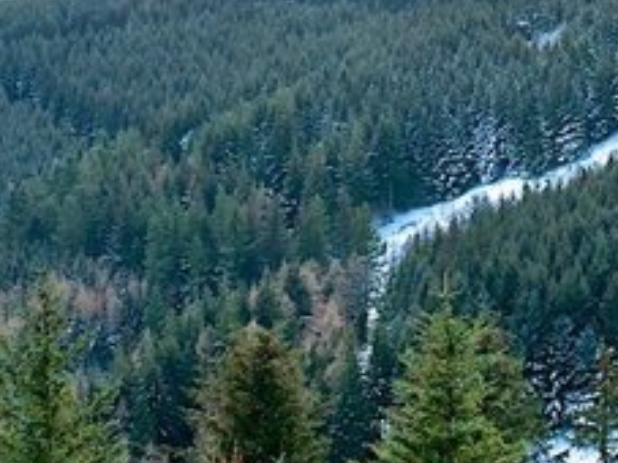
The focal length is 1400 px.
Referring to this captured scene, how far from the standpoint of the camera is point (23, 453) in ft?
80.5

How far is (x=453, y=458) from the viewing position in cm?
2482

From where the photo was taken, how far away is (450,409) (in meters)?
24.9

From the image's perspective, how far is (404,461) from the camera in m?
25.0

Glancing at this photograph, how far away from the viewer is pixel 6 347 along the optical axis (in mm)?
28402

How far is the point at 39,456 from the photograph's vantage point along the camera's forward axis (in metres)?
24.5

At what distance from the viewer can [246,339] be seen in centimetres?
3802

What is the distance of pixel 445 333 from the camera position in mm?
25163

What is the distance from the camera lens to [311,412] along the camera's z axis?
1579 inches
